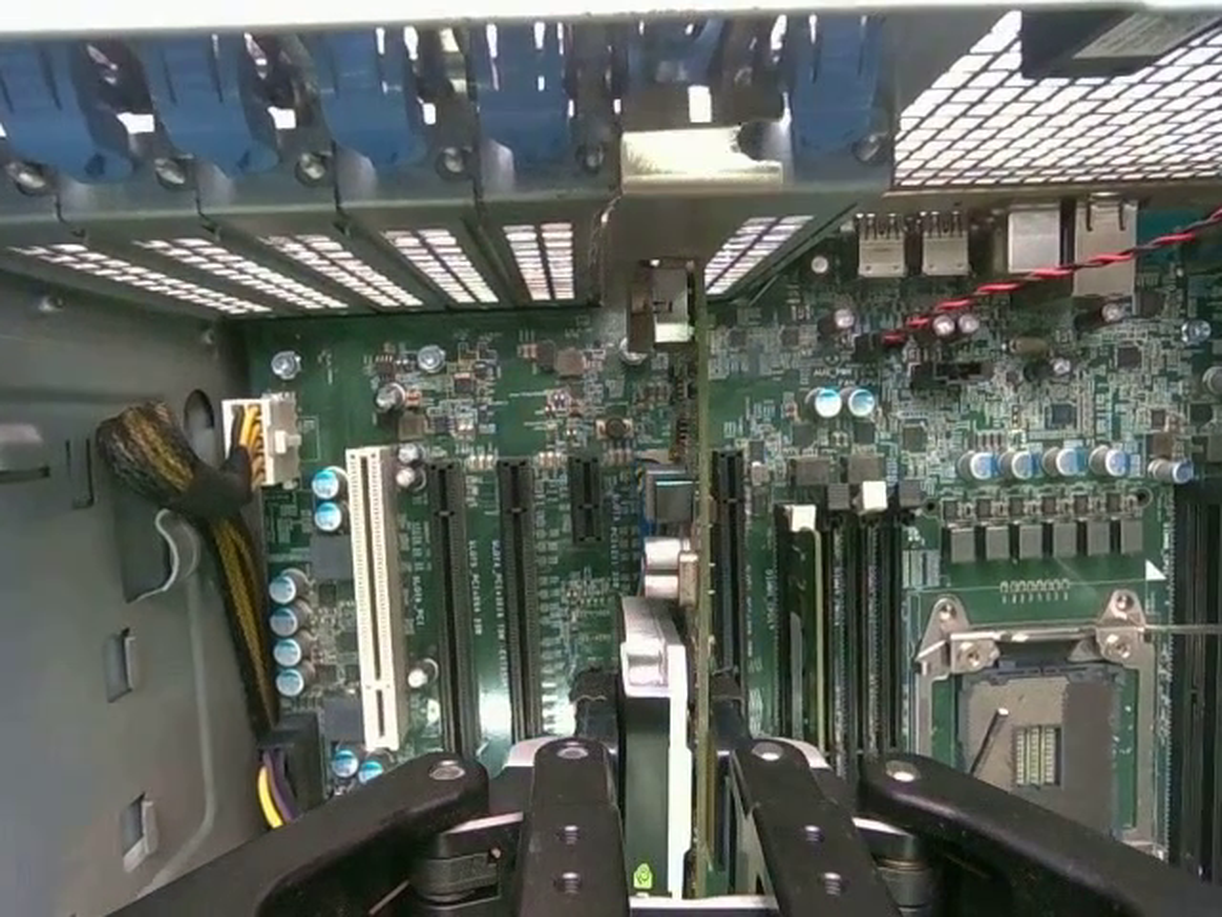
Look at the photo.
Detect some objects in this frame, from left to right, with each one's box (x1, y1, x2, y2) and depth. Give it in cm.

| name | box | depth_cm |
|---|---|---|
| black yellow cable bundle | [97, 401, 279, 736] | 15.0 |
| white power connector | [221, 394, 302, 487] | 20.2 |
| green motherboard | [244, 237, 1222, 852] | 22.6 |
| blue capacitor | [267, 567, 309, 606] | 21.3 |
| blue capacitor | [269, 602, 309, 638] | 21.4 |
| blue capacitor | [275, 669, 307, 699] | 21.5 |
| blue capacitor | [311, 466, 348, 501] | 21.1 |
| blue capacitor | [313, 501, 346, 533] | 21.2 |
| blue capacitor | [330, 747, 361, 779] | 21.8 |
| white expansion slot | [346, 447, 407, 751] | 20.8 |
| blue capacitor | [357, 757, 386, 783] | 21.9 |
| black expansion slot | [428, 460, 481, 757] | 21.5 |
| black expansion slot | [496, 458, 544, 741] | 21.6 |
| black expansion slot | [567, 455, 603, 544] | 21.7 |
| black expansion slot | [712, 449, 750, 697] | 21.5 |
| blue capacitor | [806, 388, 842, 420] | 21.7 |
| blue capacitor | [844, 388, 876, 420] | 21.8 |
| black expansion slot | [876, 512, 907, 751] | 22.5 |
| black expansion slot | [1169, 481, 1222, 883] | 23.3 |

